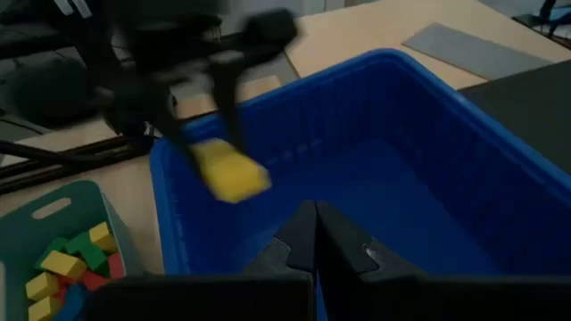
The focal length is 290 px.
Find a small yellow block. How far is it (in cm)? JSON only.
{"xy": [42, 286], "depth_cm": 45.6}
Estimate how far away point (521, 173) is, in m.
0.328
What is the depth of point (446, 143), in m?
0.428
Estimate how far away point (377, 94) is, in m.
0.523
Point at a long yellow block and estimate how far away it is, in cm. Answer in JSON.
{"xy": [46, 304], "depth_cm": 44.1}
